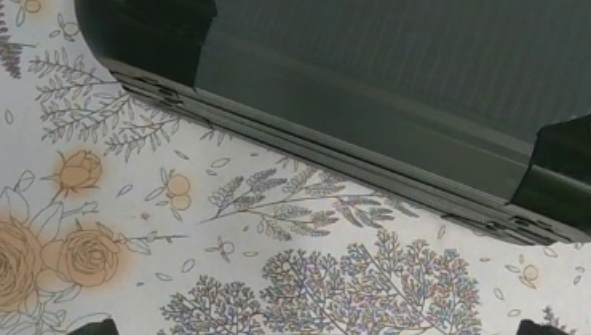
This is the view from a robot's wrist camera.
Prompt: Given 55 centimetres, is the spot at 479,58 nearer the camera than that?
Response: Yes.

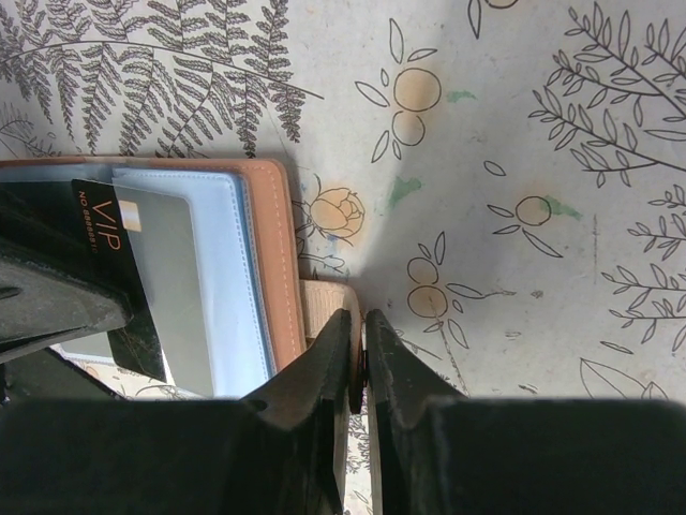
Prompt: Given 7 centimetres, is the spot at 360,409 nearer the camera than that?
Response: No.

